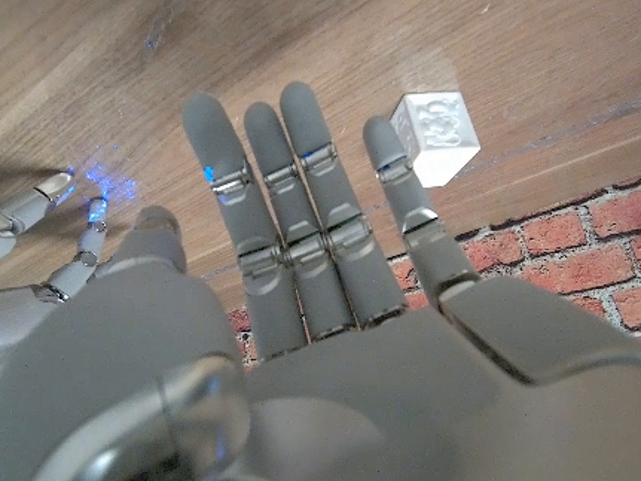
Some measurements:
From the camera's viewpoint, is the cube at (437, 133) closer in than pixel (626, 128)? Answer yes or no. yes
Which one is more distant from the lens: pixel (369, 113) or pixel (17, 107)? pixel (369, 113)
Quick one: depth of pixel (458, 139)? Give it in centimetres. 27.6 cm
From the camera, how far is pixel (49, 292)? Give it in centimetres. 25.3 cm
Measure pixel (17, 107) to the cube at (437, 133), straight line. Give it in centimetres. 29.8 cm
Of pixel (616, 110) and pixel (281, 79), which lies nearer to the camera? pixel (281, 79)
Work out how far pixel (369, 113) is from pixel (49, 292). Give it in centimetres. 29.9 cm
